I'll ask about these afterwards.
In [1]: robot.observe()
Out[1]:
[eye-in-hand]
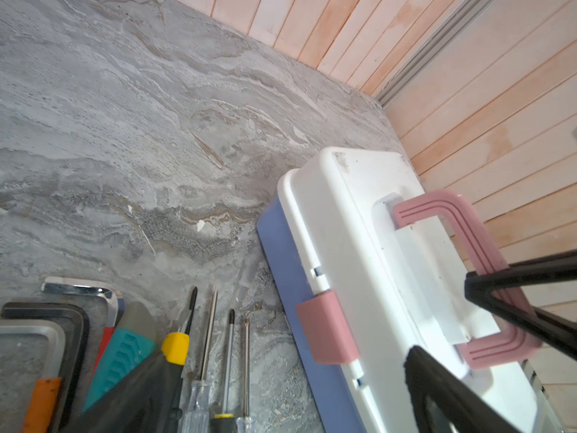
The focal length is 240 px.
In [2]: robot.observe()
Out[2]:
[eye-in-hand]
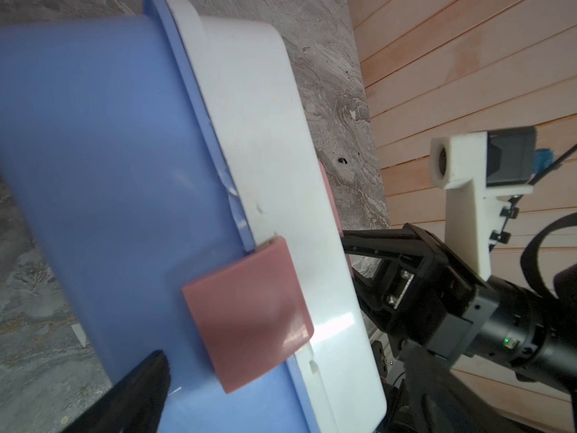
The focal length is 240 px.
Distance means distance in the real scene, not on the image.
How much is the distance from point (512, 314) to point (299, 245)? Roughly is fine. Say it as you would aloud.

Six inches

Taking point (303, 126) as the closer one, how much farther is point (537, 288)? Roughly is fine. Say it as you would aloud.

Two inches

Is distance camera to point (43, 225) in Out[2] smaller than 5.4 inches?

Yes

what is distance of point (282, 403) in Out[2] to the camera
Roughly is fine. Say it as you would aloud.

Four inches

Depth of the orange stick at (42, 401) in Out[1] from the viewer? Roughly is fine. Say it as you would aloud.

Five inches

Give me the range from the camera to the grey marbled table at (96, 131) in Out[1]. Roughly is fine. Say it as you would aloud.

Nine inches

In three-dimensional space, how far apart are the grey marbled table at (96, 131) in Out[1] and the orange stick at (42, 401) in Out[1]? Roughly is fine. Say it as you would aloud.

Eight inches

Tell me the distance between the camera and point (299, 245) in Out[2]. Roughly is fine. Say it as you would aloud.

Four inches

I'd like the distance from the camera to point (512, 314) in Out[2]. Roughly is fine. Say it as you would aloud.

Six inches

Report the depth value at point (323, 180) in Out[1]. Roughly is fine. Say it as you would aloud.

Eight inches

